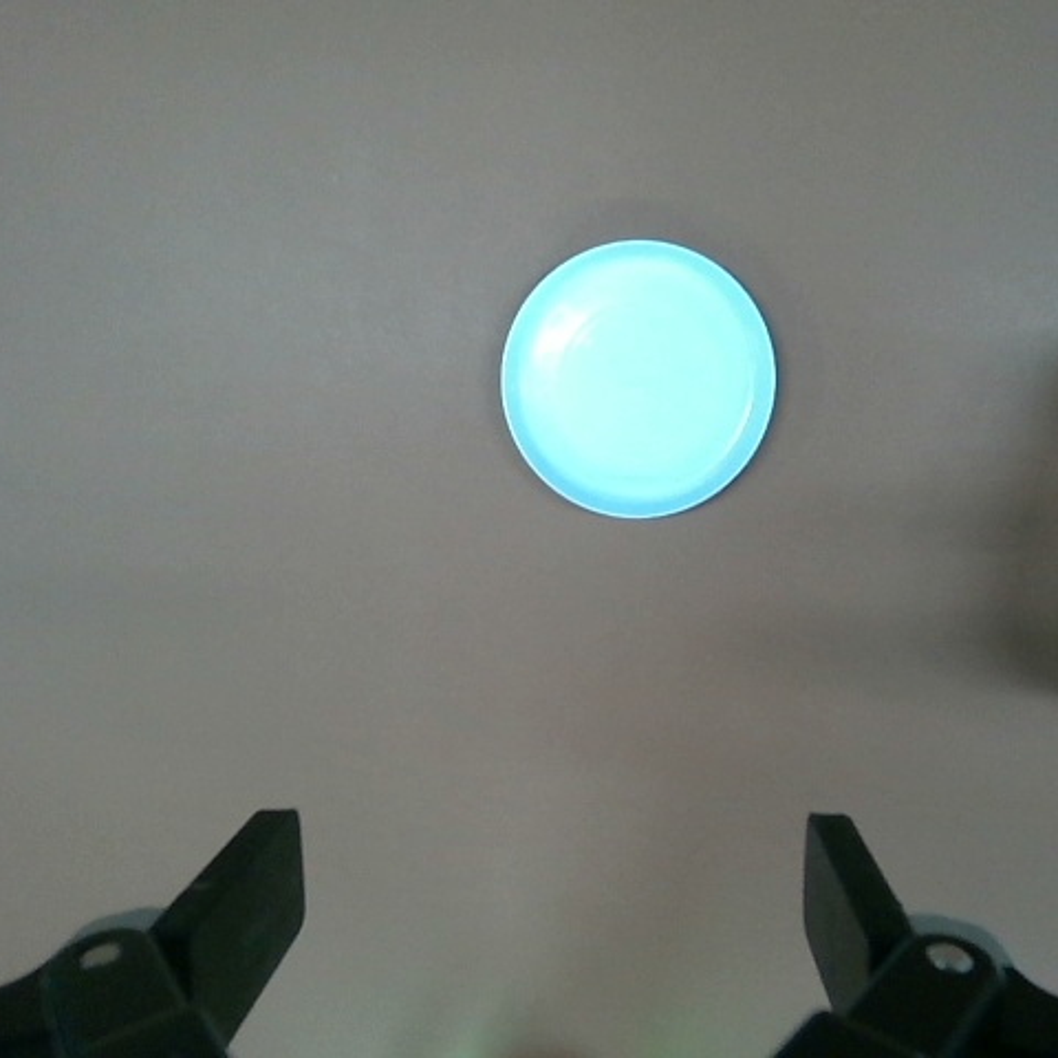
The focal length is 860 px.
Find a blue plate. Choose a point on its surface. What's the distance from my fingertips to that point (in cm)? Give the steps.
Where the fingertips would meet: at (552, 861), depth ≈ 16.4 cm
Blue plate: at (638, 382), depth ≈ 59.3 cm
Ahead = object depth - fingertip depth = 59.3 - 16.4 = 42.9 cm
Right of the fingertips ≈ 3.2 cm
Down from the fingertips ≈ -17.0 cm
Distance = sqrt(ahead^2 + right^2 + down^2) = sqrt(42.9^2 + 3.2^2 + (-17.0)^2) = 46.3 cm
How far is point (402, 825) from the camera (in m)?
0.668
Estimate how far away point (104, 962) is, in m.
0.103
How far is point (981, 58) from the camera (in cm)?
54.7
